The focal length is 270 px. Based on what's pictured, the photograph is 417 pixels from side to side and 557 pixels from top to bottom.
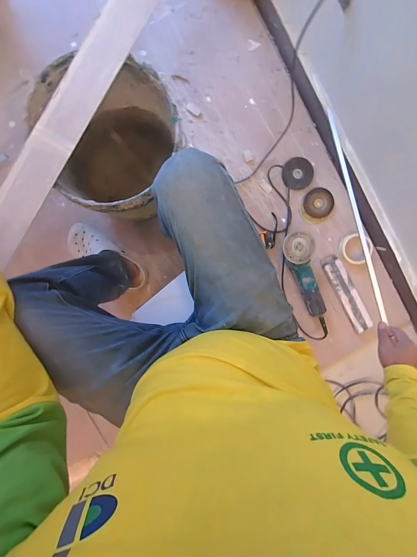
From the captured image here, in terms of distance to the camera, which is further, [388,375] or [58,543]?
[388,375]

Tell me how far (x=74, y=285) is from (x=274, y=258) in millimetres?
593

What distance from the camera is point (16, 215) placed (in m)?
0.521

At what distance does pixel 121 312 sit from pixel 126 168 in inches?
18.19

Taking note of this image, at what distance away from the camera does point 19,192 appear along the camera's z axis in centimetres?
51.0

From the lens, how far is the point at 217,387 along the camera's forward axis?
0.997ft

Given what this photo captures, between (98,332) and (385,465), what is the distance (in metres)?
0.400

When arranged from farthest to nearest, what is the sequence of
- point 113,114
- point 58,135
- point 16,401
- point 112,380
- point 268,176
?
point 268,176
point 113,114
point 58,135
point 112,380
point 16,401

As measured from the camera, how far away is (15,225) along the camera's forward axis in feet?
1.730

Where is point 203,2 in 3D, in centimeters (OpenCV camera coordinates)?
(-1.6, -86.7, 83.5)

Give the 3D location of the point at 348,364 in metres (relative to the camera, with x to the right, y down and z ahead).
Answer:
(0.473, 0.289, 0.901)

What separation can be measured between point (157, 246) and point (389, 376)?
69.5 centimetres

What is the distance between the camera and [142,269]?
2.733 ft

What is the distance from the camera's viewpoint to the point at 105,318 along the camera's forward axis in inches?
18.25

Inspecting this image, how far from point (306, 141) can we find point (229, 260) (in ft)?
2.205

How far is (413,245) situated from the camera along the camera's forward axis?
86.8 centimetres

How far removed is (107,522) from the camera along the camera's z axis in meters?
0.183

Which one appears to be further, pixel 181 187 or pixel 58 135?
pixel 58 135

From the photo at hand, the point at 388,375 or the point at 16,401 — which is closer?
the point at 16,401

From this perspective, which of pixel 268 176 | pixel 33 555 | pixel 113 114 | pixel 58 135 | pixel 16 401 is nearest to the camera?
pixel 33 555

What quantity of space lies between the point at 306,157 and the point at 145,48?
597 millimetres

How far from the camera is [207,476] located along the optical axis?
20.9cm

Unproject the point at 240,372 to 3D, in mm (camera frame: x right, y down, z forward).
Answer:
(38, 112, 319)
